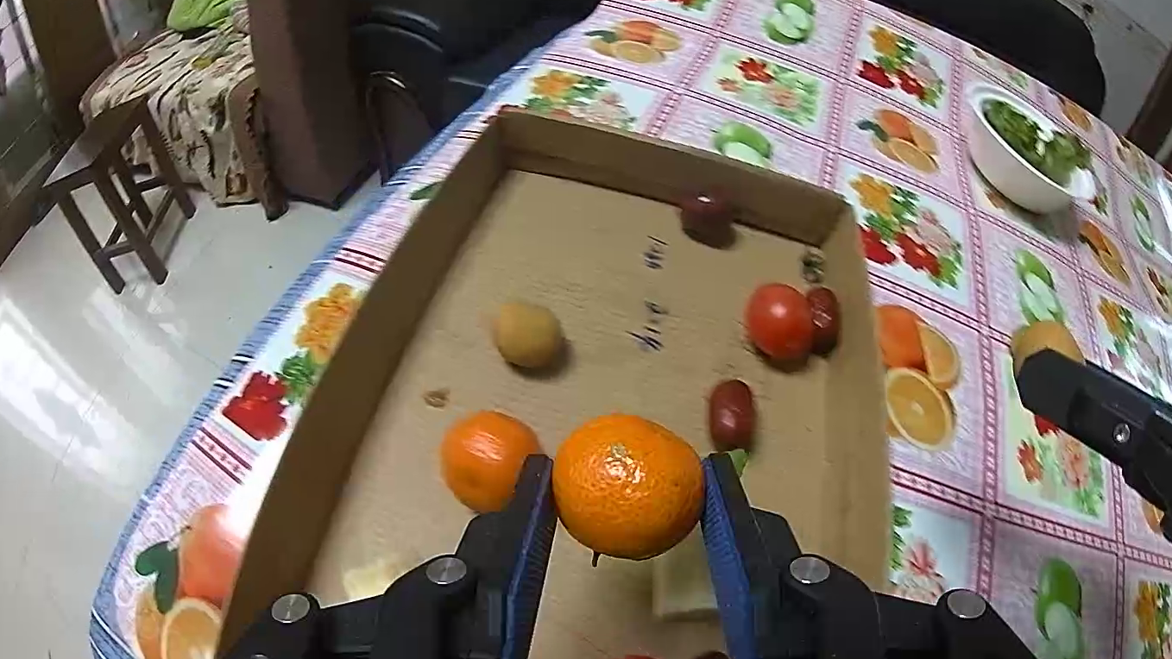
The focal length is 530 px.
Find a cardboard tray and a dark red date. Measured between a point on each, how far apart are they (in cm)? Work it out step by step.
Cardboard tray: pixel (367, 354), depth ≈ 19.6 cm
Dark red date: pixel (825, 311), depth ≈ 24.2 cm
Gap across the image ≈ 20.0 cm
Depth gap = 24.2 − 19.6 = 4.6 cm
Straight-line distance = √(gap across the image² + depth gap²) = √(20.0² + 4.6²) = 20.5 cm
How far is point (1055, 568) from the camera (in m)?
0.19
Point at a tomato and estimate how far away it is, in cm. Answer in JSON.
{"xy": [778, 321], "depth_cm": 22.5}
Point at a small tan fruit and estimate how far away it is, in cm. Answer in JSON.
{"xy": [528, 332], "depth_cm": 20.9}
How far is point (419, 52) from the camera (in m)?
1.05
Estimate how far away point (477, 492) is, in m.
0.16
